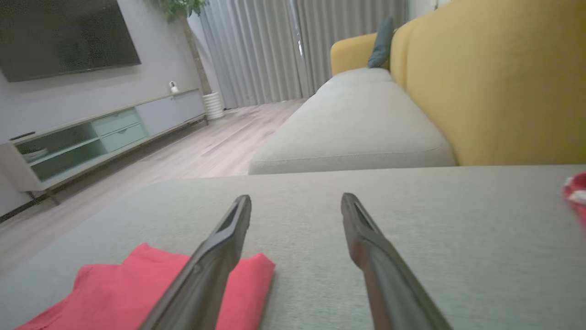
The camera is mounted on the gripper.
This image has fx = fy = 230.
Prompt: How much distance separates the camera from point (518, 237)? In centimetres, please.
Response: That's 20.9 cm.

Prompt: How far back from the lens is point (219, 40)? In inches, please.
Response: Close to 143.5 in.

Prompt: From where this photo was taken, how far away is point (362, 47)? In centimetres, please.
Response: Approximately 234.9 cm.

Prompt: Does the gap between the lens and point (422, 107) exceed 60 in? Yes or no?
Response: no

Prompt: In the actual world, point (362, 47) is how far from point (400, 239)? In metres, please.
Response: Around 2.655 m.

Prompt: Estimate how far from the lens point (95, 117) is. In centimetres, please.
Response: Roughly 184.6 cm.

